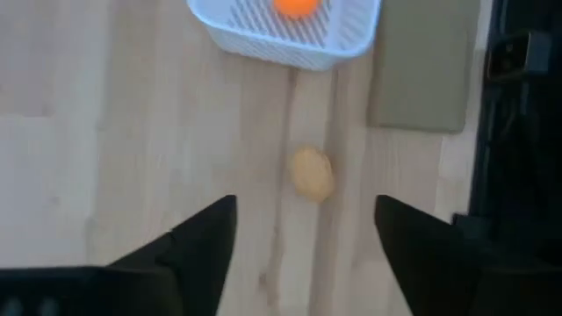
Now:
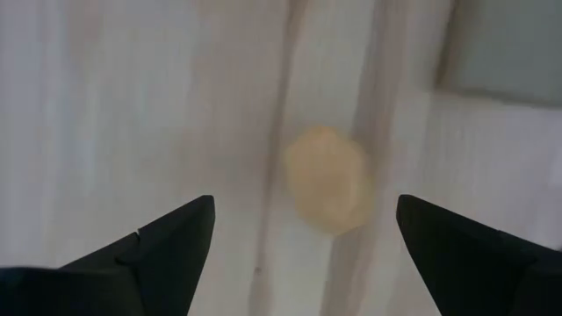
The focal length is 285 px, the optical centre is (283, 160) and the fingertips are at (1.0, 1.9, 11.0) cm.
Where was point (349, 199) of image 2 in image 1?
[323, 180]
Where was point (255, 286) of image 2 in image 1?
[274, 239]
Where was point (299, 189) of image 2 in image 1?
[297, 178]
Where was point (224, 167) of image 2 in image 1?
[255, 172]
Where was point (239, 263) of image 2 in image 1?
[265, 225]
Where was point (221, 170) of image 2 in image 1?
[254, 174]
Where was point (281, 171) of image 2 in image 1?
[286, 172]
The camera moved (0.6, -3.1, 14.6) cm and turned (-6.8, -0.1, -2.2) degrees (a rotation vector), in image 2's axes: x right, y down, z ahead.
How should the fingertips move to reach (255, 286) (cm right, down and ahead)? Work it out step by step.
Match in image 1: (274, 239)
Lens distortion: small
Without the rotation = (274, 239) rotated by (6.8, 0.1, 2.2) degrees = (272, 203)
Disparity in y = 203 - 286 = -83 px
Pixels from centre = 203 - 160 = 43 px
Depth = (focal length × move down - pixels from centre × move ahead) / disparity = (285 × (-3.1) - 43 × 14.6) / (-83) = (-883.5 - 627.8) / (-83) = -1511.3 / (-83) = 18.2 cm
Right of the camera = (x - centre x) × depth / focal length = (255 - 283) × 18.2 / 285 = -1.8 cm
Down from the camera = (y - centre y) × depth / focal length = (286 - 160) × 18.2 / 285 = 8.0 cm
Offset = (right, down, depth) - fingertips = (-1.8, 8.0, 18.2) - (1.0, 1.9, 11.0) = (-2.8, 6.1, 7.2) cm
Between the fingers? no
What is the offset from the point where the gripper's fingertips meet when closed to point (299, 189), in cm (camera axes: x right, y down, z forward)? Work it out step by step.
Match in image 1: (297, 178)
Lens distortion: small
Without the rotation = (297, 178) rotated by (6.8, 0.1, 2.2) degrees = (297, 145)
Disparity in y = 145 - 189 = -44 px
Pixels from centre = 145 - 160 = -15 px
Depth = (focal length × move down - pixels from centre × move ahead) / disparity = (285 × (-3.1) - (-15) × 14.6) / (-44) = (-883.5 - (-219)) / (-44) = -664.5 / (-44) = 15.1 cm
Right of the camera = (x - centre x) × depth / focal length = (299 - 283) × 15.1 / 285 = 0.8 cm
Down from the camera = (y - centre y) × depth / focal length = (189 - 160) × 15.1 / 285 = 1.5 cm
Offset = (right, down, depth) - fingertips = (0.8, 1.5, 15.1) - (1.0, 1.9, 11.0) = (-0.2, -0.4, 4.1) cm
Between the fingers? no
